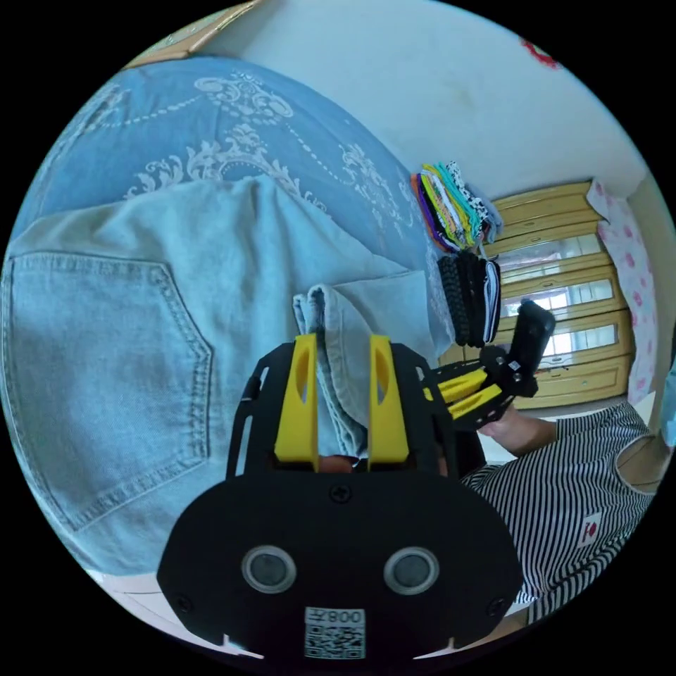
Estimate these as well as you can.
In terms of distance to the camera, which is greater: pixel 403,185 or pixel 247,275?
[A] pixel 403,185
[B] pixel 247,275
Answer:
[A]
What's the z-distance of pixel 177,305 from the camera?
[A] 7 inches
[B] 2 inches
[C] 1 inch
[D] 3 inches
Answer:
[A]
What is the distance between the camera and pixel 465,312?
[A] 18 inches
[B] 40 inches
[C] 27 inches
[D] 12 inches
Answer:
[B]
